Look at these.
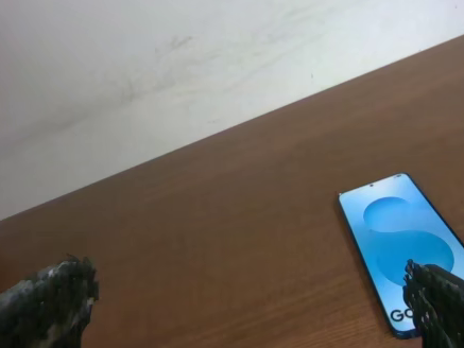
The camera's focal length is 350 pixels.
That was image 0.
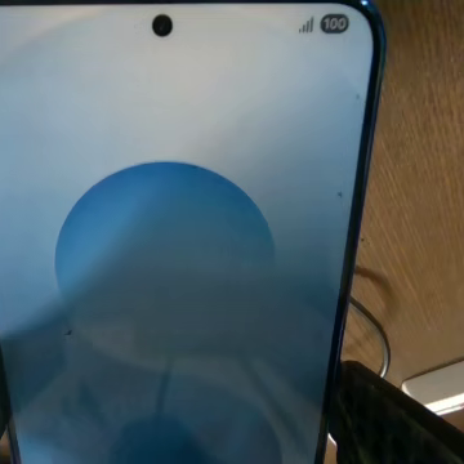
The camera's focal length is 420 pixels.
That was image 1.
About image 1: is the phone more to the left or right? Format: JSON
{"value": "left"}

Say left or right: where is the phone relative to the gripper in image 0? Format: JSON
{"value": "right"}

